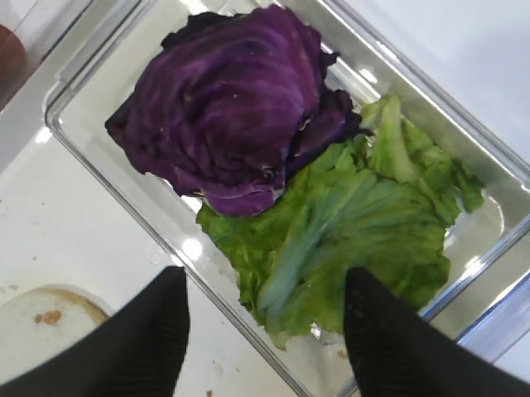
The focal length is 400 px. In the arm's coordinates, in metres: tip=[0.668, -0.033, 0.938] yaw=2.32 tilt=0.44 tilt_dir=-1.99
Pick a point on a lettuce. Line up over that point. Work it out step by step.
Lettuce: pixel (348, 232)
Spot straight below the gripper: (293, 259)
Gap right in the picture ~ 0.026 m
Gap up in the picture ~ 0.013 m
Picture right, in the arm's axes = (cos(yaw), sin(yaw)) = (cos(2.32), sin(2.32)) = (-0.681, 0.732)
Picture up, in the arm's axes = (-sin(yaw), cos(yaw)) = (-0.732, -0.681)
Move = gap right * picture right + gap up * picture up = 0.026 * (-0.681, 0.732) + 0.013 * (-0.732, -0.681) = (-0.027, 0.010) m
New position = tip + move = (0.668, -0.033) + (-0.027, 0.010) = (0.641, -0.023) m
Length of the move = sqrt((-0.027)**2 + 0.010**2) = 0.029 m
Lined up before moving (within 0.02 m)? 0.029 >= 0.02, so no
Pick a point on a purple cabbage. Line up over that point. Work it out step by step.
Purple cabbage: pixel (233, 108)
Spot straight below the gripper: (293, 259)
Gap right in the picture ~ -0.029 m
Gap up in the picture ~ 0.072 m
Picture right, in the arm's axes = (cos(yaw), sin(yaw)) = (cos(2.32), sin(2.32)) = (-0.681, 0.732)
Picture up, in the arm's axes = (-sin(yaw), cos(yaw)) = (-0.732, -0.681)
Move = gap right * picture right + gap up * picture up = -0.029 * (-0.681, 0.732) + 0.072 * (-0.732, -0.681) = (-0.033, -0.070) m
New position = tip + move = (0.668, -0.033) + (-0.033, -0.070) = (0.635, -0.103) m
Length of the move = sqrt((-0.033)**2 + (-0.070)**2) = 0.077 m
Lined up before moving (within 0.02 m)? 0.077 >= 0.02, so no
